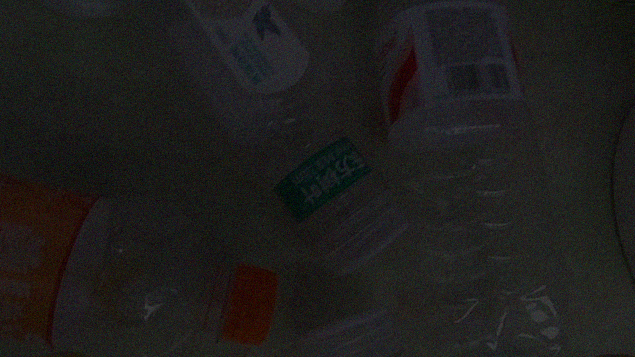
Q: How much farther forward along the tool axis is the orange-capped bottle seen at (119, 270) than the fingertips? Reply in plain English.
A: The orange-capped bottle seen at (119, 270): 6.5 centimetres.
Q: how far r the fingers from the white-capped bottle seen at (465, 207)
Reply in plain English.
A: 14.9 centimetres in a straight line.
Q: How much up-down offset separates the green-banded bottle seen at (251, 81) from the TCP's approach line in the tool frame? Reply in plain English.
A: Looks like 1.8 centimetres up.
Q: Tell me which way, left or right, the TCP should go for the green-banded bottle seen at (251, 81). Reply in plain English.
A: Easy: left.
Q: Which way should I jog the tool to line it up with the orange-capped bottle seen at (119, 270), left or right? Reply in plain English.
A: It's left for the orange-capped bottle seen at (119, 270).
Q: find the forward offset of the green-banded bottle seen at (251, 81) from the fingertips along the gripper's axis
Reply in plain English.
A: The green-banded bottle seen at (251, 81): 11.7 centimetres.
